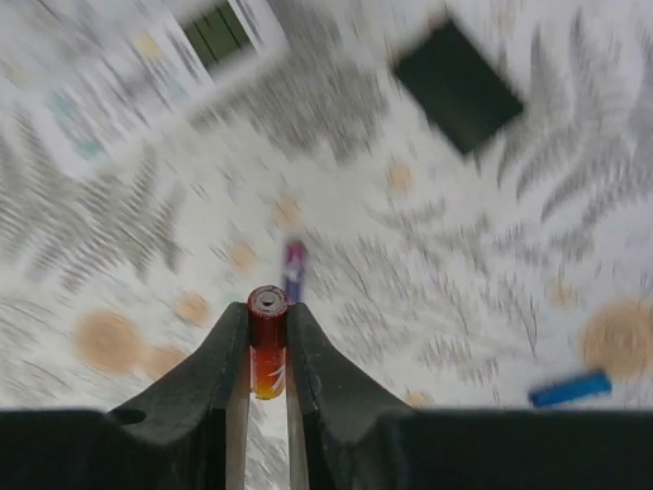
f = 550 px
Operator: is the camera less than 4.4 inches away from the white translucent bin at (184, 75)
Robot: I can't see the white translucent bin here.
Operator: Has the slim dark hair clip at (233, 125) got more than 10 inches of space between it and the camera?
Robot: There isn't a slim dark hair clip in this view.
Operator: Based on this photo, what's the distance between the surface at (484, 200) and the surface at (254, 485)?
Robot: 8.5 inches
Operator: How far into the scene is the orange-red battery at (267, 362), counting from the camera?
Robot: 5.8 inches
